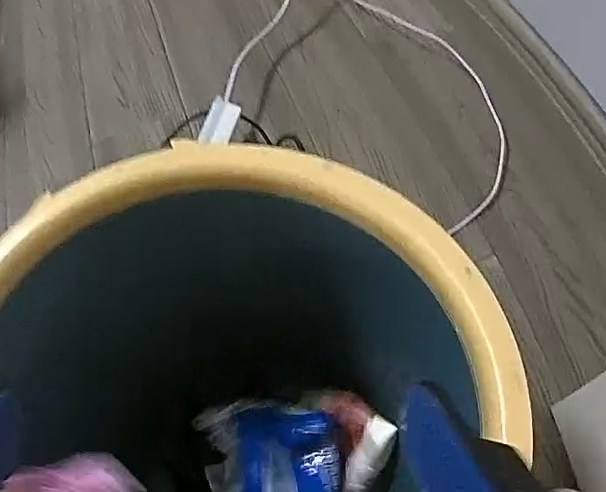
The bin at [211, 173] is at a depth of 24.8 cm.
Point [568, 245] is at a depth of 49.3 cm.
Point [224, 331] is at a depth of 35.1 cm.
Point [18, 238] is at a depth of 23.5 cm.
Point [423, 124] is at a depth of 57.8 cm.
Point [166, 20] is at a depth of 70.5 cm.
